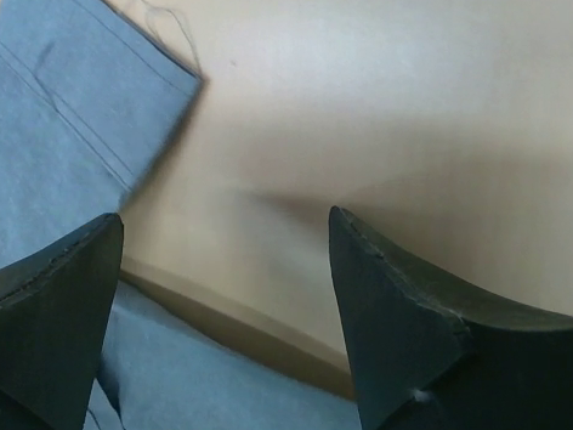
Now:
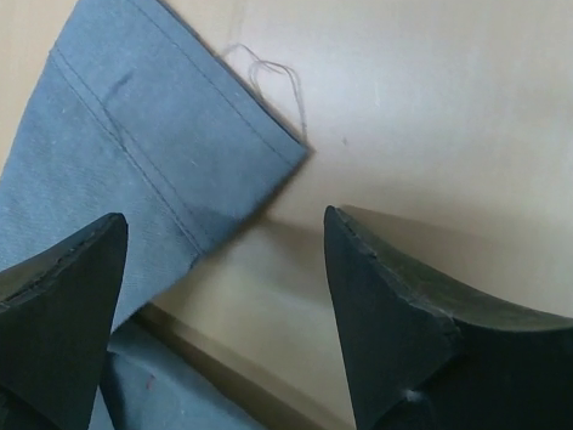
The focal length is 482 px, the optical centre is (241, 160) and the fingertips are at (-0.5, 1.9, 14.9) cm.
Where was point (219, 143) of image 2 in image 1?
[130, 89]
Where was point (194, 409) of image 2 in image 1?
[156, 333]
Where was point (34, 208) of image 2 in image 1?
out of view
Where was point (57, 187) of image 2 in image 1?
[8, 155]
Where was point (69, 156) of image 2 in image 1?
[14, 125]
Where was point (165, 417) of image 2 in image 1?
[135, 345]
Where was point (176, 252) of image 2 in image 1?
[107, 192]
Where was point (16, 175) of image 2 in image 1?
out of view
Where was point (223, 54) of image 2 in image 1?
[125, 8]
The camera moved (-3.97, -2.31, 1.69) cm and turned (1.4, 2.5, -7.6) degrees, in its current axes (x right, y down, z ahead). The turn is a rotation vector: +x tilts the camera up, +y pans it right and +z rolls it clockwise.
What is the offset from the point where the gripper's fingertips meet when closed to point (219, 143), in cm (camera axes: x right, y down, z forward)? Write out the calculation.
In image 1: (130, 89)
Lens distortion: small
With the camera's turn undone = (130, 89) rotated by (-1.4, -2.5, 7.6) degrees = (118, 85)
Shift in x = 118 - 219 = -101 px
Pixels from centre = 118 - 241 = -123 px
Depth = (focal length * move right - pixels from centre * move ahead) / shift = (482 * (-3.97) - (-123) * 1.69) / (-101) = (-1913.54 - (-207.87)) / (-101) = -1705.67 / (-101) = 16.9 cm
Right of the camera = (x - centre x) * depth / focal length = (219 - 241) * 16.9 / 482 = -0.8 cm
Down from the camera = (y - centre y) * depth / focal length = (143 - 160) * 16.9 / 482 = -0.6 cm
From the fingertips = (right, down, depth) - fingertips = (-0.8, -0.6, 16.9) - (-0.5, 1.9, 14.9) = (-0.3, -2.5, 2.0) cm
Would closing now pinch that exact spot? no
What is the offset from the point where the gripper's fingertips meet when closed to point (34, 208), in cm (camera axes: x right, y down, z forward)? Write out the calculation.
In image 1: out of view, so can't triangulate
Estimated depth ≈ 20.5 cm
Right of the camera = (x - centre x) * depth / focal length = (34 - 241) * 20.5 / 482 = -8.8 cm
Down from the camera = (y - centre y) * depth / focal length = (208 - 160) * 20.5 / 482 = 2.0 cm
From the fingertips = (right, down, depth) - fingertips = (-8.8, 2.0, 20.5) - (-0.5, 1.9, 14.9) = (-8.3, 0.1, 5.6) cm
Would closing now pinch that exact spot? no
